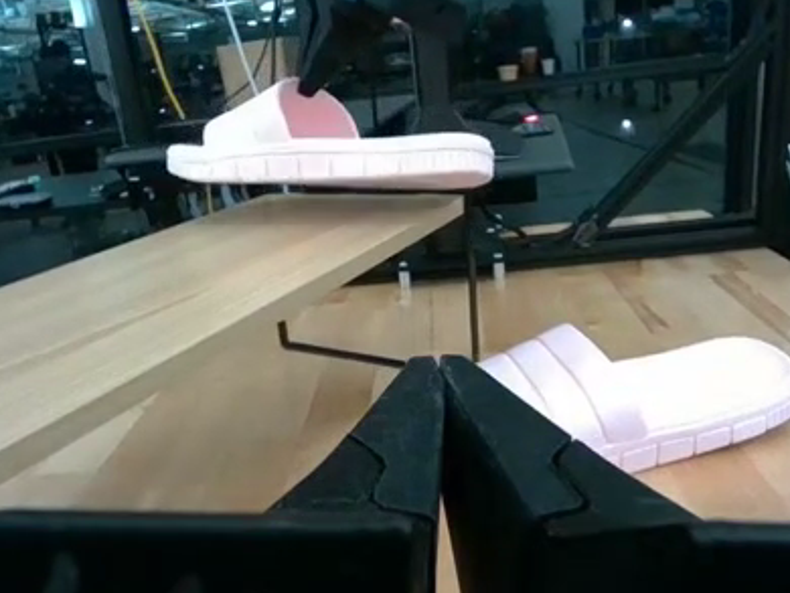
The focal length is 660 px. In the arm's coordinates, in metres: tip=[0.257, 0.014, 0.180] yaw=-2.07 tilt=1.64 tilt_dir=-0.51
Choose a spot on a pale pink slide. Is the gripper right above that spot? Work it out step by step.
Pale pink slide: pixel (331, 140)
Spot straight below the gripper: below the image
Error right in the image ≈ -0.042 m
Error up in the image ≈ 0.357 m
Image right, in the arm's axes = (cos(yaw), sin(yaw)) = (cos(-2.07), sin(-2.07)) = (-0.479, -0.878)
Image up, in the arm's axes = (-sin(yaw), cos(yaw)) = (0.878, -0.479)
Move = error right × image right + error up × image up = -0.042 × (-0.479, -0.878) + 0.357 × (0.878, -0.479) = (0.334, -0.134) m
Target = tip + move = (0.257, 0.014) + (0.334, -0.134) = (0.591, -0.120) m
Distance to move = √(0.334² + (-0.134)²) = 0.360 m
Lined up (within 0.02 m)? 0.360 ≥ 0.02, so no
